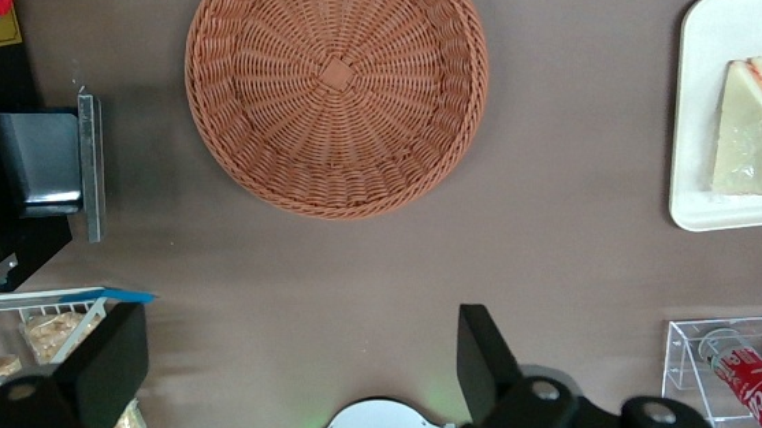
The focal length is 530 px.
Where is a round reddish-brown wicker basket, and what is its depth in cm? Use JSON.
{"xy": [337, 56], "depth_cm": 54.6}
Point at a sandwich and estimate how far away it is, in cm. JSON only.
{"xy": [747, 145], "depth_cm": 56.8}
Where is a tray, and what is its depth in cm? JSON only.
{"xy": [732, 25], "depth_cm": 53.1}
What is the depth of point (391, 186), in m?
0.56
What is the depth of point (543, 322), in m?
0.66
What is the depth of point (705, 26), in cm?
53.1
